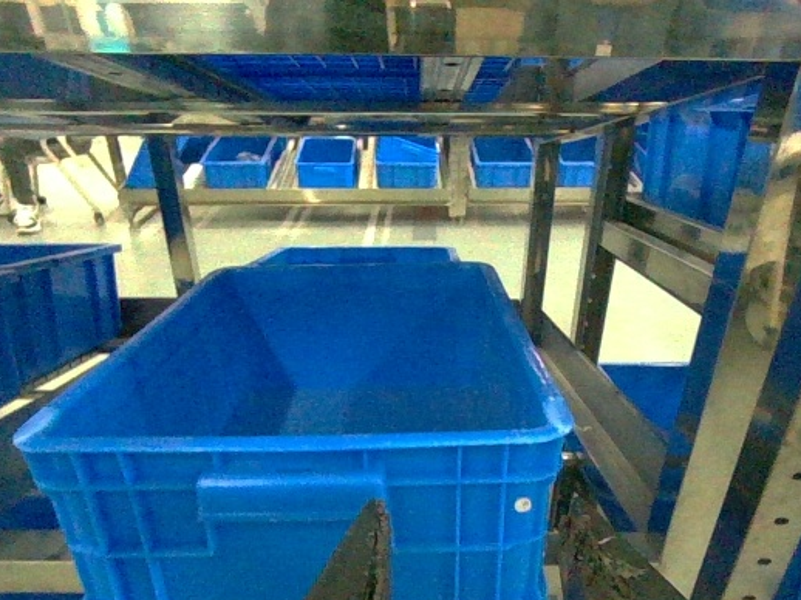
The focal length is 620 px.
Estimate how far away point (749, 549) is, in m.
0.551
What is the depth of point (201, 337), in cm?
63.4
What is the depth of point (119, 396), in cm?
45.9
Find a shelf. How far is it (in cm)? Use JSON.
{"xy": [721, 419], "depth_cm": 44.6}
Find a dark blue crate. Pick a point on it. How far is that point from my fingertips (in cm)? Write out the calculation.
Where the fingertips would meet: pixel (475, 528), depth ≈ 10.1 cm
Dark blue crate: pixel (305, 419), depth ≈ 72.2 cm
Ahead = object depth - fingertip depth = 72.2 - 10.1 = 62.1 cm
Right of the fingertips ≈ -14.2 cm
Down from the fingertips ≈ 1.5 cm
Total distance = √(ahead² + right² + down²) = √(62.1² + (-14.2)² + 1.5²) = 63.7 cm
